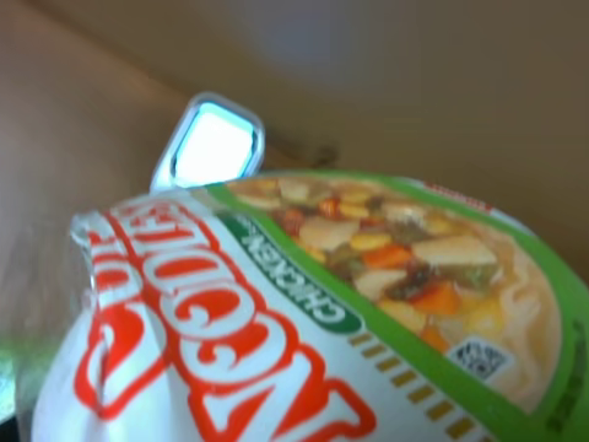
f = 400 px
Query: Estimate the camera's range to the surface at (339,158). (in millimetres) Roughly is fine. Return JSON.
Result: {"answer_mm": 483}
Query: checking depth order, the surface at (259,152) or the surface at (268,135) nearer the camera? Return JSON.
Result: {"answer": "surface at (259,152)"}
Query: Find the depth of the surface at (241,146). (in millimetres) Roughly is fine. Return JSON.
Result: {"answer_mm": 432}
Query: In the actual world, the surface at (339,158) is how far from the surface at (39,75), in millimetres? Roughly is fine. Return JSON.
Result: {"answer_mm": 371}
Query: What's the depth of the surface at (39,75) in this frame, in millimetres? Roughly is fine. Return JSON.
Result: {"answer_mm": 475}
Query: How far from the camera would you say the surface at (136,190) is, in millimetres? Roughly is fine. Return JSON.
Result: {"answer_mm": 463}
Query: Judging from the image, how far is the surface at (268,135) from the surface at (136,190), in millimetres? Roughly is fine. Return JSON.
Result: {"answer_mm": 172}
